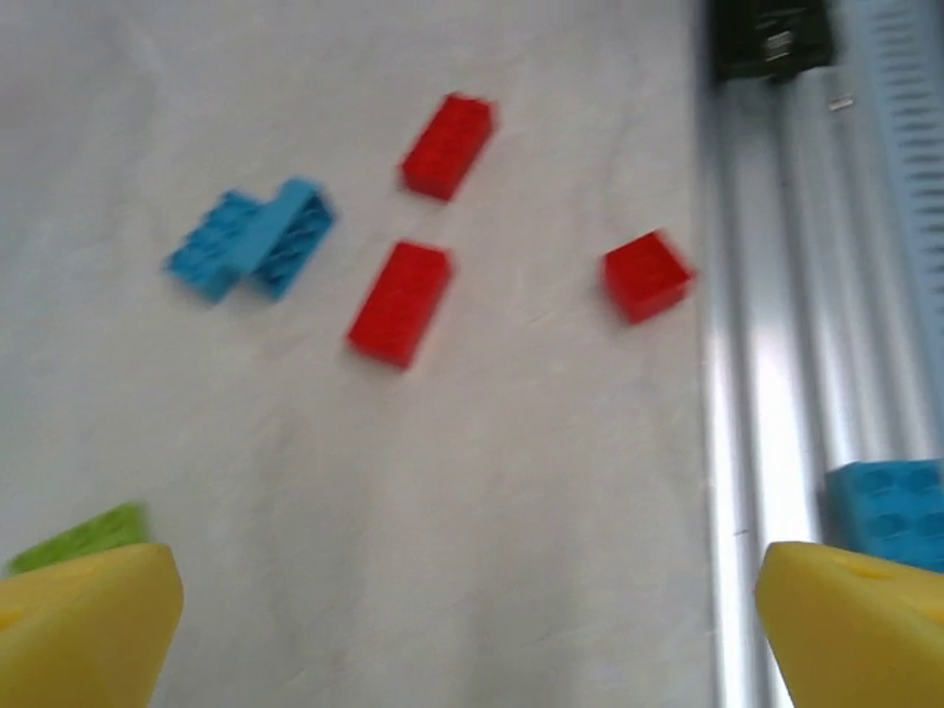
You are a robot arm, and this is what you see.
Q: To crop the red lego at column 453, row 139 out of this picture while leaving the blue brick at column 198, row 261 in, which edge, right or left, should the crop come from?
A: Right
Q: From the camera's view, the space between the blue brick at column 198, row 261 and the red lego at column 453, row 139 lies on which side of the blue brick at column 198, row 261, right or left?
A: Right
